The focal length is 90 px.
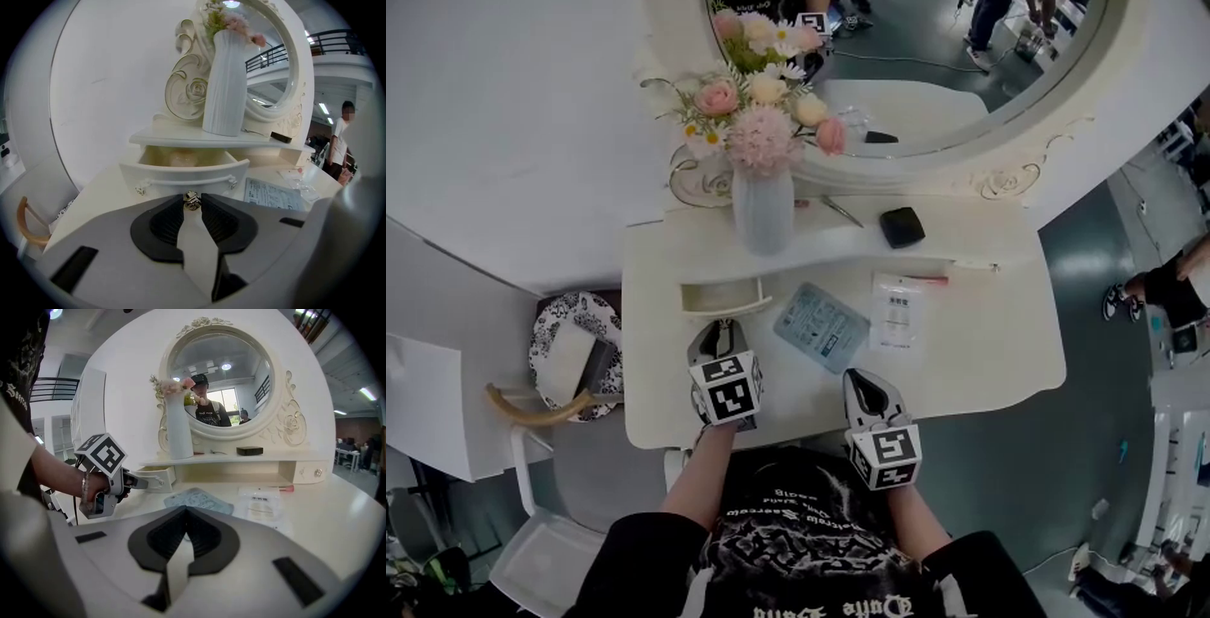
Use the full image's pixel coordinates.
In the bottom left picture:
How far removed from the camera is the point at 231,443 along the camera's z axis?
325 millimetres

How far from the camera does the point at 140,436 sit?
0.495m

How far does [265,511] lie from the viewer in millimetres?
137

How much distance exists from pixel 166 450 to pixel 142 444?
0.195 m

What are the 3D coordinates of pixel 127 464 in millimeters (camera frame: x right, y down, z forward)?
(-496, 10, 621)

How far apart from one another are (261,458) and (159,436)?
1.373 feet

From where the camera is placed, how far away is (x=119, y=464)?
0.494 ft

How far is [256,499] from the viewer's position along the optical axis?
0.174 metres

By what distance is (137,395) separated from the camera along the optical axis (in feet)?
1.406

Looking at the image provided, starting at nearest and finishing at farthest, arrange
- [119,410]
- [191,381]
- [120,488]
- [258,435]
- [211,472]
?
1. [120,488]
2. [191,381]
3. [258,435]
4. [211,472]
5. [119,410]

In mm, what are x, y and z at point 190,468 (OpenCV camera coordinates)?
(-1, 22, 404)

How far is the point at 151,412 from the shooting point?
1.395 feet

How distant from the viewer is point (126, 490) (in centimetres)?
19.8

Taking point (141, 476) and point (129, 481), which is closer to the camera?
point (129, 481)

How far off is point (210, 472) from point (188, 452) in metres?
0.135

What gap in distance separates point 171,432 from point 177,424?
34 millimetres

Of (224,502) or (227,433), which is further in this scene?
(227,433)
